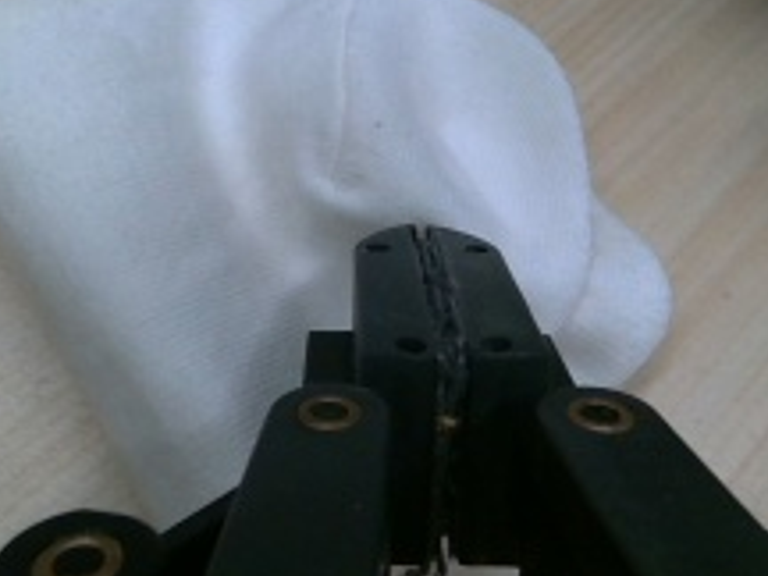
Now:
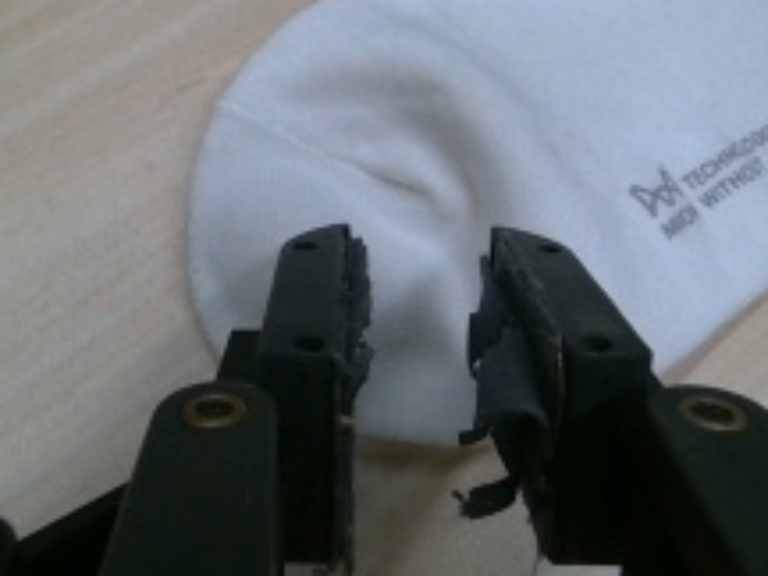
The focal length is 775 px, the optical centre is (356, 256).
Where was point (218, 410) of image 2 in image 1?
on the gripper
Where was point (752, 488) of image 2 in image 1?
on the gripper
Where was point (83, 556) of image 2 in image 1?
on the gripper
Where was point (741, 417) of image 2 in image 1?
on the gripper
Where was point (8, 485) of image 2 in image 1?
out of view
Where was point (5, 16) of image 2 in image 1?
out of view
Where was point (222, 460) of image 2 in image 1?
on the gripper
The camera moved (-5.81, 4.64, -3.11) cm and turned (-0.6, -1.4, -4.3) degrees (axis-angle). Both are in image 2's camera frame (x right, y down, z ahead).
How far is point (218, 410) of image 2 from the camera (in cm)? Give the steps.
In image 1: it moves with the camera, so can't triangulate
Estimated depth ~ 6.9 cm
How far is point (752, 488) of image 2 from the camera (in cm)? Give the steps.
In image 1: it moves with the camera, so can't triangulate
Estimated depth ~ 5.9 cm
